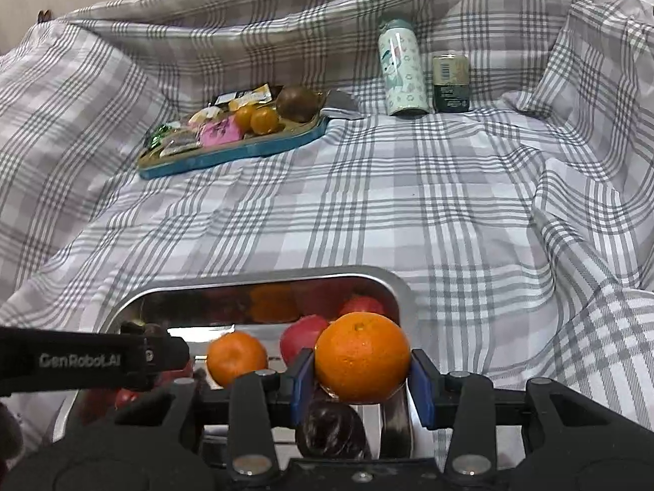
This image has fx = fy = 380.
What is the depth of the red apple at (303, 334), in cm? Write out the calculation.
Physical size ≈ 3.6 cm
Edges: (280, 351), (325, 319)
Apparent size = √((325 − 280)² + (351 − 319)²) = 55 px
Depth = focal length × physical size / apparent size = 380 × 3.6 / 55 = 24.9 cm
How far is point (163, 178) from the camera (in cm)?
47.8
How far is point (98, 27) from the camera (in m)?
0.48
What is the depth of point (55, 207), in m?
0.41
